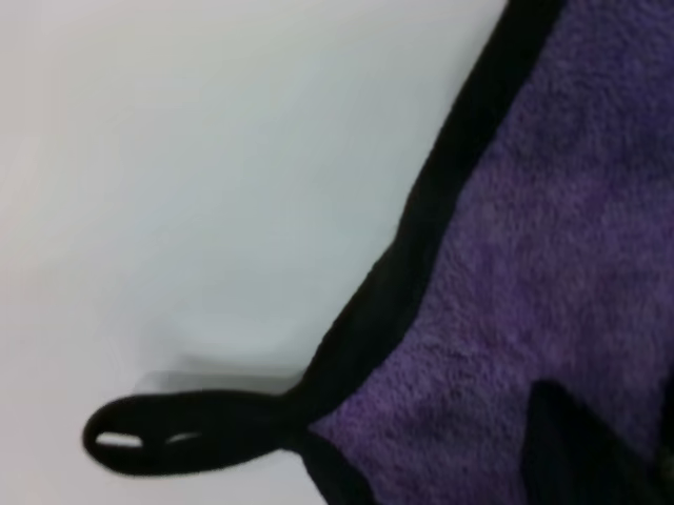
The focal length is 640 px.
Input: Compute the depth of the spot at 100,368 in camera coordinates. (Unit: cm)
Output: 15
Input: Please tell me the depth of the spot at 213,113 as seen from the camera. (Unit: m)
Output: 0.13
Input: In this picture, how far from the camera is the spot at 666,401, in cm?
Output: 12
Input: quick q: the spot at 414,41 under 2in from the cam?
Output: No.
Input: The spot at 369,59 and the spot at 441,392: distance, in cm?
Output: 7
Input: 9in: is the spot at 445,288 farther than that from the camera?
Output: No.
